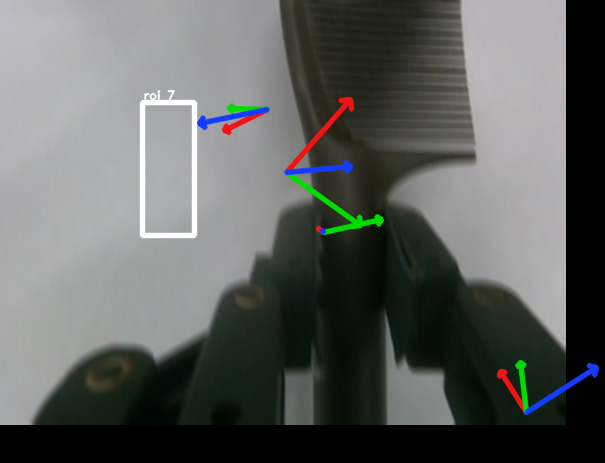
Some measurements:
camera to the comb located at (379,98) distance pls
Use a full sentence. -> The z-distance from the camera to the comb located at (379,98) is 0.091 m.
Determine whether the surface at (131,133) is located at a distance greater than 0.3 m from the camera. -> no
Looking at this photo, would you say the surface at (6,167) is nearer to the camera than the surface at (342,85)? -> no
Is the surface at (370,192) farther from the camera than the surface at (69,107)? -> no
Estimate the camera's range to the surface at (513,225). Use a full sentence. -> The surface at (513,225) lies at roughly 0.143 m from the camera.
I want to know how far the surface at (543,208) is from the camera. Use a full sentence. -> The distance from the camera to the surface at (543,208) comes out to 0.146 m.
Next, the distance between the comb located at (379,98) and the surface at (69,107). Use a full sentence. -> Measured in 3D, the distance from the comb located at (379,98) to the surface at (69,107) is 0.107 m.
